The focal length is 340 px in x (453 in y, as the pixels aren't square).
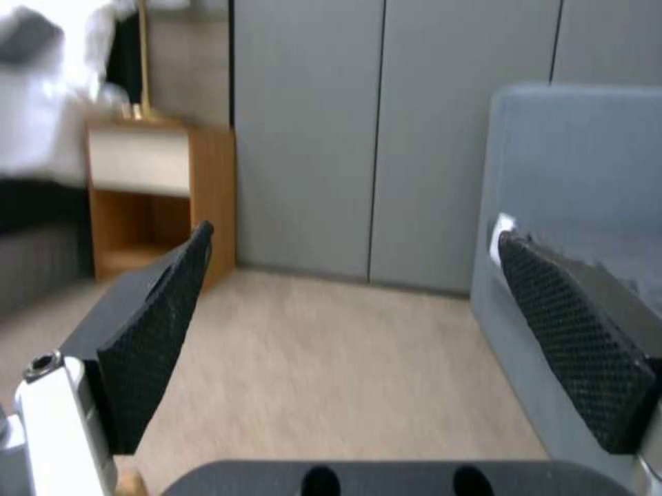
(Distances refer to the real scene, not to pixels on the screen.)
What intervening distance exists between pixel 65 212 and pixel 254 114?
2.190 feet

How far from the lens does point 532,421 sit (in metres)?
0.686

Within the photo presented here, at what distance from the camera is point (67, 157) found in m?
1.011

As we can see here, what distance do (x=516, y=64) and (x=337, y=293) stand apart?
0.838m

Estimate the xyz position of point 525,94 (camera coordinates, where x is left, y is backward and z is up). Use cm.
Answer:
(-53.6, -92.4, 32.6)

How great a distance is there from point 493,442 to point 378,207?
2.449 ft

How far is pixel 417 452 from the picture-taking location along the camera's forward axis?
2.073 ft

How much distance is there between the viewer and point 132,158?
41.14 inches

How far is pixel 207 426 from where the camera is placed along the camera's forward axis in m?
0.653

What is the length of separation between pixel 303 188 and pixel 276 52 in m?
0.378

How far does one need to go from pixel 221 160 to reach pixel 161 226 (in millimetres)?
366

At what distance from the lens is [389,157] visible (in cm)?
122.4

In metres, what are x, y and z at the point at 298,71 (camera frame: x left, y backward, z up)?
(0.120, -1.213, 0.485)

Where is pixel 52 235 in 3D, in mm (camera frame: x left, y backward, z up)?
(879, -1053, 38)

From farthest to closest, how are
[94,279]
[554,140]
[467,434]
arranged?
[94,279], [554,140], [467,434]

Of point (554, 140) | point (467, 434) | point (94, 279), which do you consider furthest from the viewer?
point (94, 279)

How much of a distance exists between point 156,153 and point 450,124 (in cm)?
96.4

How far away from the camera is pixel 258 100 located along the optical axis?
125.7cm

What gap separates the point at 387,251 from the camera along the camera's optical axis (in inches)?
51.10

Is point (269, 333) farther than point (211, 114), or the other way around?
point (211, 114)

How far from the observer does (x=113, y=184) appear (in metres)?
1.077

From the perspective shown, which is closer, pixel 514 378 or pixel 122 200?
pixel 514 378

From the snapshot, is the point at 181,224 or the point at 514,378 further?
the point at 181,224
